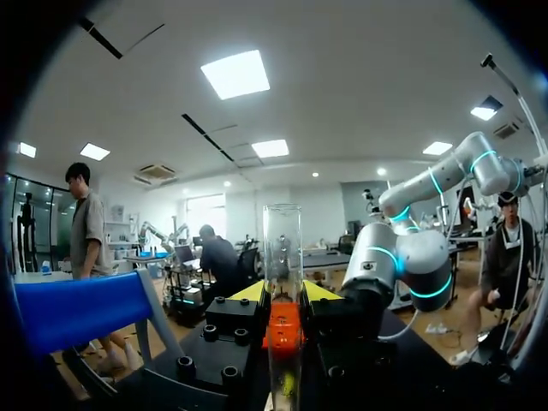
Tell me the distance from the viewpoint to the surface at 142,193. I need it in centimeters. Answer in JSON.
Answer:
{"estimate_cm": 404}
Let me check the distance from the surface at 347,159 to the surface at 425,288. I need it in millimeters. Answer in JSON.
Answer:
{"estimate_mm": 3987}
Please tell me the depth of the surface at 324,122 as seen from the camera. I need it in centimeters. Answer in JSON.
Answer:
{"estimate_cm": 244}
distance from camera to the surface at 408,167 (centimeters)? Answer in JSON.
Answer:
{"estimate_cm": 399}
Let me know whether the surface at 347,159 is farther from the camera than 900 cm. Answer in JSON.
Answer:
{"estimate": false}
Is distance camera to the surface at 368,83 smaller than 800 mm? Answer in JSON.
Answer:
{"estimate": false}
